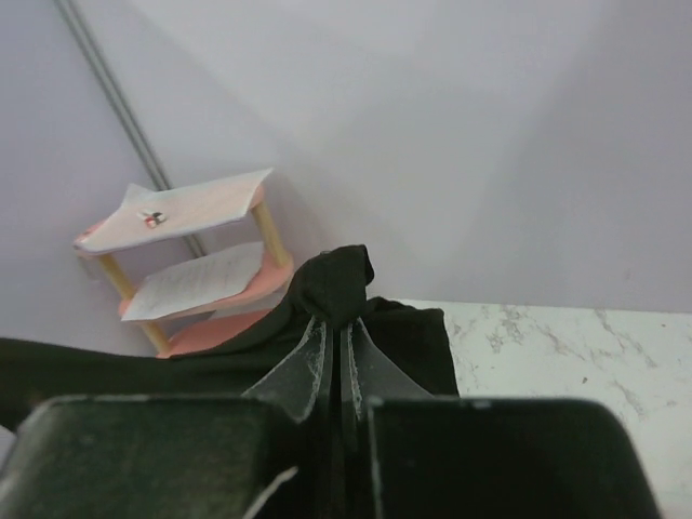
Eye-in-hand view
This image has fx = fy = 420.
At what distance from the camera does the spot at pixel column 270, row 253 appear?
1. 35.6 inches
2. 60.8 inches
-> 1.
Range to the spot at pixel column 371, row 110?
1. 29.0 inches
2. 42.8 inches
-> 1.
Is the spot at pixel column 644, row 420 less than 31 inches away from where the picture was taken?
1. No
2. Yes
-> 2.
Is the distance from the camera to the spot at pixel column 42, row 184 smaller than the distance from the camera to the spot at pixel column 681, row 423?
1. Yes
2. No
-> 2.
